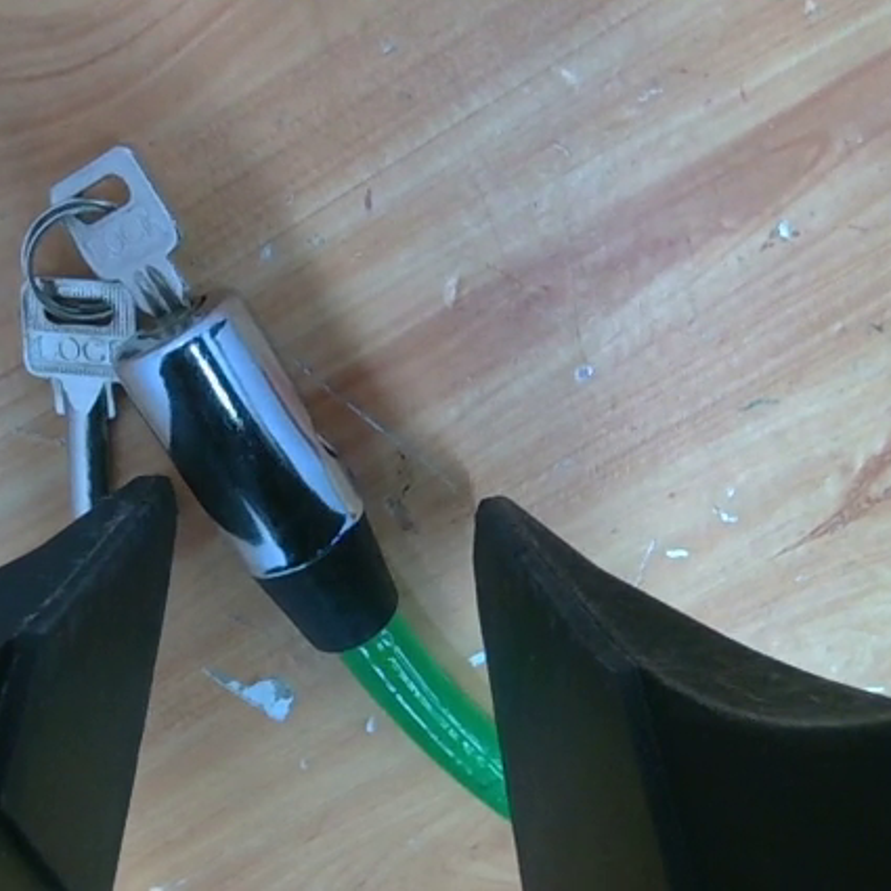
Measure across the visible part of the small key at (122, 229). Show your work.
Actual span ~ 2.5 cm
Endpoints: (84, 167), (173, 312)
Apparent span = sqrt((173 - 84)**2 + (312 - 167)**2) = 170 px
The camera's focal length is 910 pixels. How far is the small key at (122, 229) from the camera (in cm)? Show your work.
Depth = focal length * actual span / apparent span = 910 * 2.5 / 170 = 13.4 cm
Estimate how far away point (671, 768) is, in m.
0.065
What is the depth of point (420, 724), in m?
0.165
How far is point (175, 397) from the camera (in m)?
0.131
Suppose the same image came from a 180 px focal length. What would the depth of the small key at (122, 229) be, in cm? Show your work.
Depth = focal length * actual span / apparent span = 180 * 2.5 / 170 = 2.6 cm
